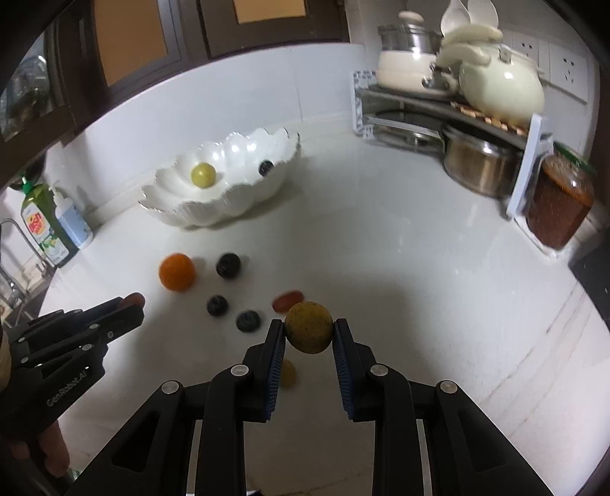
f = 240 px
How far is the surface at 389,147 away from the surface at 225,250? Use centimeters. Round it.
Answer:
40 cm.
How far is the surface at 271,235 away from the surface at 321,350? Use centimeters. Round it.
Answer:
20 cm.
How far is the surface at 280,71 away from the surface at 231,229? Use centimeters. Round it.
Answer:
38 cm.
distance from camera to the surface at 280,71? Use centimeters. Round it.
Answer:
38 cm.
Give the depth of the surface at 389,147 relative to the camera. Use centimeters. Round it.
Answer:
45 cm.
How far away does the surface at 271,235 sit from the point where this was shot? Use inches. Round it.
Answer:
11 in.
